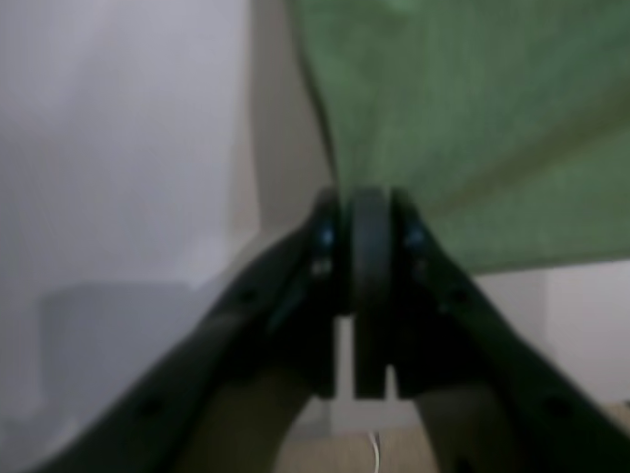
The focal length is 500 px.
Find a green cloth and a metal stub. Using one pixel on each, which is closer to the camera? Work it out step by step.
Green cloth: at (565, 137), depth ≈ 14.0 cm
Metal stub: at (372, 228), depth ≈ 10.1 cm
Compare the depths: 10.1 < 14.0
Answer: metal stub
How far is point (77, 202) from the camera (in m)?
0.14
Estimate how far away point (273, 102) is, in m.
0.14
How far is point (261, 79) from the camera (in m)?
0.14
